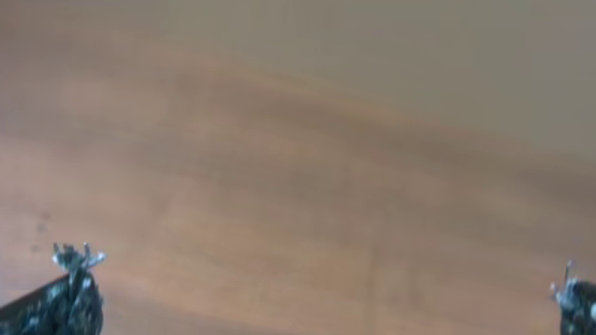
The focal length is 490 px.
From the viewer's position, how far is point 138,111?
46.6 centimetres

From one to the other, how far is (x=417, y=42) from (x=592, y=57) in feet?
0.722

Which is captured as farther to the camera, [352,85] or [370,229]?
[352,85]

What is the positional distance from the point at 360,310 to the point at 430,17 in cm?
37.7

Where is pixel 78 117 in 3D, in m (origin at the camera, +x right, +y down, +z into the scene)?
(-0.189, -0.044, 0.435)

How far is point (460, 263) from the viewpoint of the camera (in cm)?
40.2

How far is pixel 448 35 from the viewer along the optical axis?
1.874 feet

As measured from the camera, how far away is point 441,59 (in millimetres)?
588

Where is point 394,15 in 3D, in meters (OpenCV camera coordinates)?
(0.117, -0.183, 0.565)

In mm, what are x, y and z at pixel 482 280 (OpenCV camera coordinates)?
(151, 92, 392)

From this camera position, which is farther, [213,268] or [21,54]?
[21,54]

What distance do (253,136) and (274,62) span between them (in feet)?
0.549

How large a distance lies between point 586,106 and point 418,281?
1.312ft

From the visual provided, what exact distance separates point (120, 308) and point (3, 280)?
0.066m

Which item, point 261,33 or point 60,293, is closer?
point 60,293

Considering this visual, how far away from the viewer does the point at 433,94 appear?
24.19 inches

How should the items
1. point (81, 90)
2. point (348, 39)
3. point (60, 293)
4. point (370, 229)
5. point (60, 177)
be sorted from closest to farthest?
point (60, 293) → point (60, 177) → point (370, 229) → point (81, 90) → point (348, 39)

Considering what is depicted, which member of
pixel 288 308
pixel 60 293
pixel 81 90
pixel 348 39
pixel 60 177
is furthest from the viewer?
pixel 348 39

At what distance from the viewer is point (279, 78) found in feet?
2.003

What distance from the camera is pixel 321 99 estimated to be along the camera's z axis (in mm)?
593

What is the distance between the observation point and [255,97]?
1.809ft

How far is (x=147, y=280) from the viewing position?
313mm

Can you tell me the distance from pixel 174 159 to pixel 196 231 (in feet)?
0.289
